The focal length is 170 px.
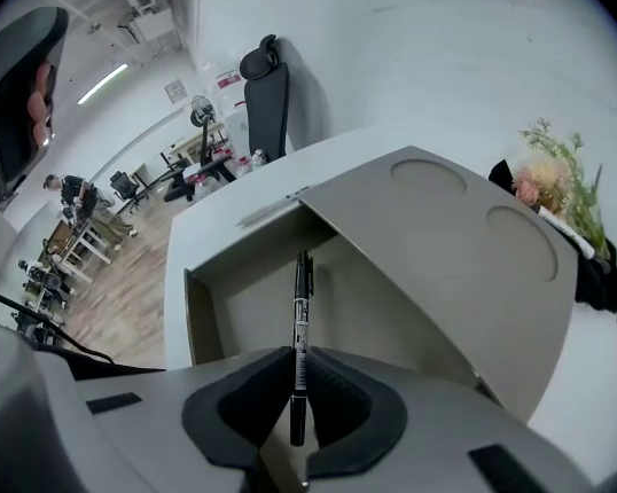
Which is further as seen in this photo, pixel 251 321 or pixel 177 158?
pixel 177 158

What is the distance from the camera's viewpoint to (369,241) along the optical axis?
11.9cm

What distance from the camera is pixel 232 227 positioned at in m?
0.246

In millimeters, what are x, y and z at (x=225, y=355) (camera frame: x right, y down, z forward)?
(-75, 98, 127)

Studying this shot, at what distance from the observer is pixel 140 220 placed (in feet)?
7.694

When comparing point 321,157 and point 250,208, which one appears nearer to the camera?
point 250,208

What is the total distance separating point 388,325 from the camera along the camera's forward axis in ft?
0.408

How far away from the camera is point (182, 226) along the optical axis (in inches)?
11.54

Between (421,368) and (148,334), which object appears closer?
(421,368)

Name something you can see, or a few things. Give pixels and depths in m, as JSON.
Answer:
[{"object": "open tan box", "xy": [245, 298], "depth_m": 0.162}, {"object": "black pen", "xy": [299, 313], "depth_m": 0.124}]

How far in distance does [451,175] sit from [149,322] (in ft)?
5.884

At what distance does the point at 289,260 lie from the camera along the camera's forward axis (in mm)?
182

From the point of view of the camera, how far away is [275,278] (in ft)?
0.563

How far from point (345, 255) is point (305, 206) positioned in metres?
0.065

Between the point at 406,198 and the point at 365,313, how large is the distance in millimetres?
107

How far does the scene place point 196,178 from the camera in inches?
50.92

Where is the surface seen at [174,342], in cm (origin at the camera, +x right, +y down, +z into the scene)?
(-14.9, 10.5, 14.4)

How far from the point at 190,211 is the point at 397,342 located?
41.1 cm
